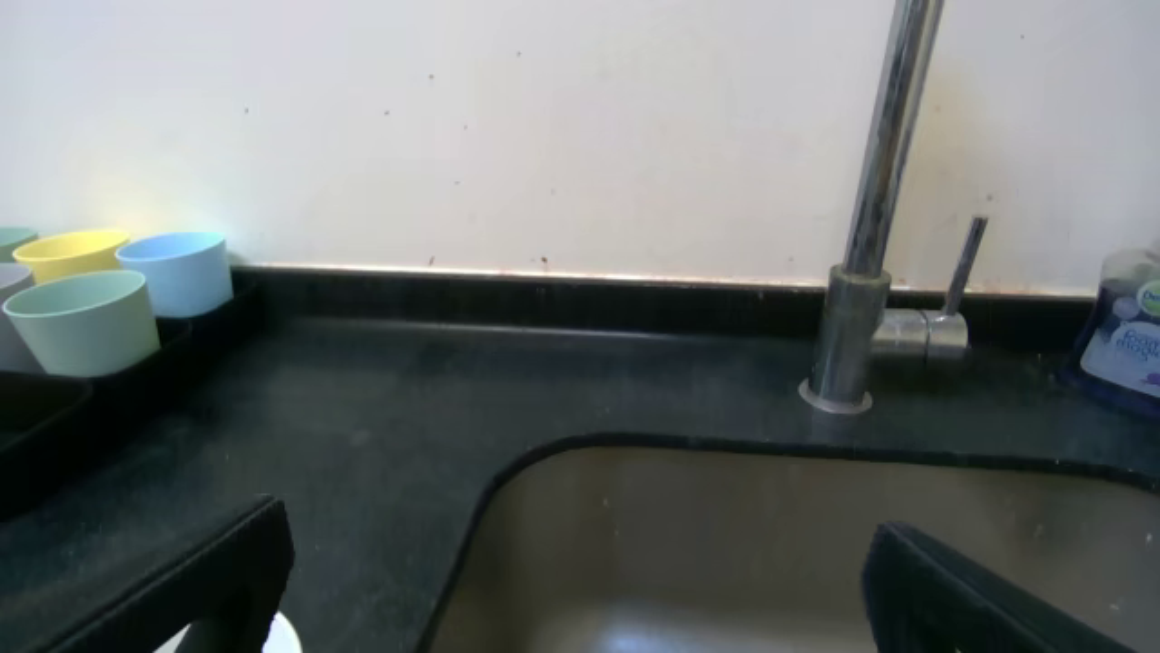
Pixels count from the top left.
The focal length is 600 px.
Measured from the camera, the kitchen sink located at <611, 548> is 380 mm away.
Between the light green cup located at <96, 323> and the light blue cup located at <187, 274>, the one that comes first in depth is the light green cup.
